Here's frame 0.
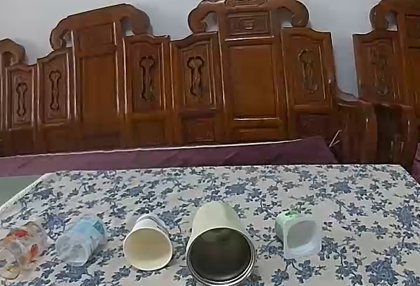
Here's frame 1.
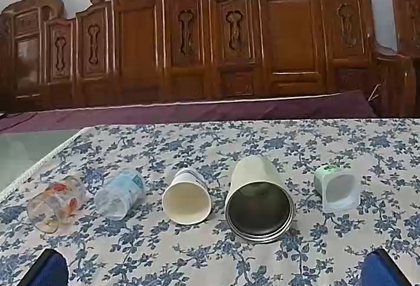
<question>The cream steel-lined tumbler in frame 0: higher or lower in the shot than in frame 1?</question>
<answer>lower</answer>
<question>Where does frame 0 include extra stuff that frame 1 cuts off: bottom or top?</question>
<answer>top</answer>
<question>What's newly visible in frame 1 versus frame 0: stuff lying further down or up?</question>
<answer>down</answer>
